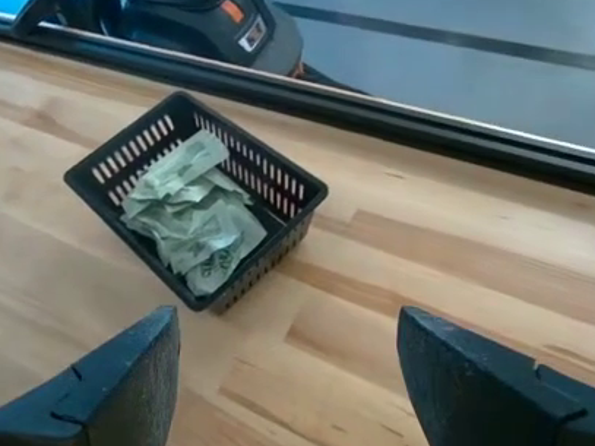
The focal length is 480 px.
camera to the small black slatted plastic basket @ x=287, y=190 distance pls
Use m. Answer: Roughly 0.325 meters.
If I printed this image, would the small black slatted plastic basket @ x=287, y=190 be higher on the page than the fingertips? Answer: Yes.
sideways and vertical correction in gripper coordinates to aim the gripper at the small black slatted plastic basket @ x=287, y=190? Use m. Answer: Right 0.013 meters, then down 0.026 meters.
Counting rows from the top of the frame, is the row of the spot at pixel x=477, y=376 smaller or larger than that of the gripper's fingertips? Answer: Larger.
